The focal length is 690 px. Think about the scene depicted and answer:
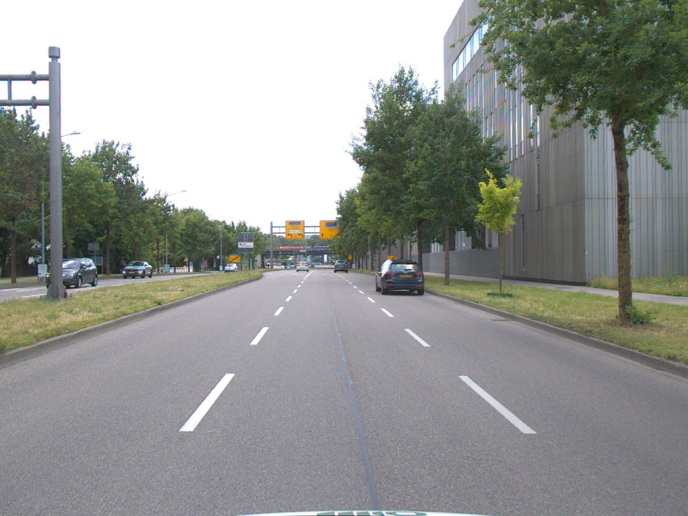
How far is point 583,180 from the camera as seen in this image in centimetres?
3473

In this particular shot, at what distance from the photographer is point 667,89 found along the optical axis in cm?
1200

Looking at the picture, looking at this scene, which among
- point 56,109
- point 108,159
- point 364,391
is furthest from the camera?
point 108,159

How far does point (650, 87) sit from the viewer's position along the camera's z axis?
1287 cm

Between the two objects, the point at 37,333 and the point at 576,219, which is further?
the point at 576,219

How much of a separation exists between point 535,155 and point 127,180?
1546 inches

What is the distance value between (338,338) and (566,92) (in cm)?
731

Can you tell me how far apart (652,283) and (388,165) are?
19299mm

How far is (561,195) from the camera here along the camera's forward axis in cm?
3784

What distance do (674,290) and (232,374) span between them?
21.7 m

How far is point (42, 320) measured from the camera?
13063 mm

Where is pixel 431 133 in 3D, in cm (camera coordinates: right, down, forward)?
(441, -603, 3523)

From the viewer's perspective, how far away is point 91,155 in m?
55.0

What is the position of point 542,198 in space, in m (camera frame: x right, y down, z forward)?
(11.70, -3.33, 41.20)

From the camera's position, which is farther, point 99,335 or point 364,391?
point 99,335

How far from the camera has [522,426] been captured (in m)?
6.32

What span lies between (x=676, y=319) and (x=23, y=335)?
1326 cm

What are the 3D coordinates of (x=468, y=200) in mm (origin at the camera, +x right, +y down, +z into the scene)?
(6162, -2708, 34406)

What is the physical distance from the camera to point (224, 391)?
7.90 metres

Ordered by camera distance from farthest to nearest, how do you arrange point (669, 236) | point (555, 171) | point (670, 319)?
point (555, 171)
point (669, 236)
point (670, 319)

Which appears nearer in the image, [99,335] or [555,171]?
[99,335]

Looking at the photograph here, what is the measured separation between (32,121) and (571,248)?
34486 mm

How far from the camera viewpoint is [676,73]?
12.3m
